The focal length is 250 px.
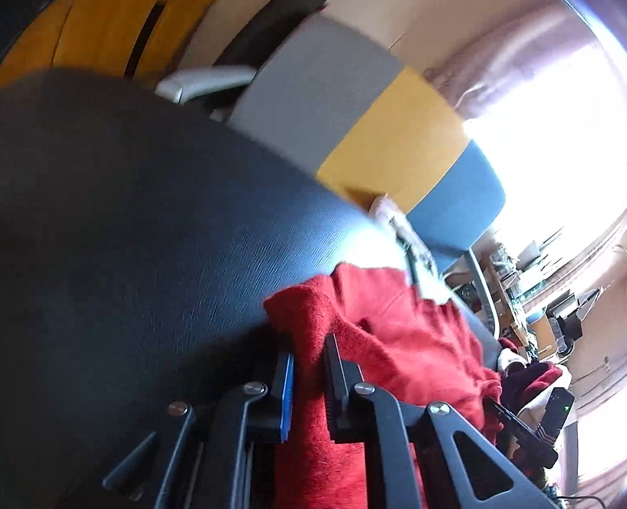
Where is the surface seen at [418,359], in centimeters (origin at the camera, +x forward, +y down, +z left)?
(20.7, 9.8, -10.1)

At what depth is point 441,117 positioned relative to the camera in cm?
71.2

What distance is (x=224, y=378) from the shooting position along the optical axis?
13.0 cm

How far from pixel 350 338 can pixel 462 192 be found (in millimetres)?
959

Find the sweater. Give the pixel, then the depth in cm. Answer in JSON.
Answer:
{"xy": [394, 335], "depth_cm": 21.6}

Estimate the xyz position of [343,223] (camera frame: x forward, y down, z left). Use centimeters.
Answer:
(32.5, -4.1, -3.9)

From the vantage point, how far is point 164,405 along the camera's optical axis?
98 mm

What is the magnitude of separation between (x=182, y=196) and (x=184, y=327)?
0.12 m

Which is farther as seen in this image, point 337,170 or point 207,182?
point 337,170

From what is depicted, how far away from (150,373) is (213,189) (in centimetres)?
17.0

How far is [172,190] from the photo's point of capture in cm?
18.6

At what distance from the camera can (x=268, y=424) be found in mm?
62

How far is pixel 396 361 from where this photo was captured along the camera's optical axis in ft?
0.58

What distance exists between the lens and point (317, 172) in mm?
844

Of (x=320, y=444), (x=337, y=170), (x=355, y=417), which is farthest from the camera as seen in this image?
(x=337, y=170)

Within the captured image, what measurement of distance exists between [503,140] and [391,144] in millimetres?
728

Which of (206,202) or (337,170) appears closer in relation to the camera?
(206,202)

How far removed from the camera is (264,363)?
0.310 feet
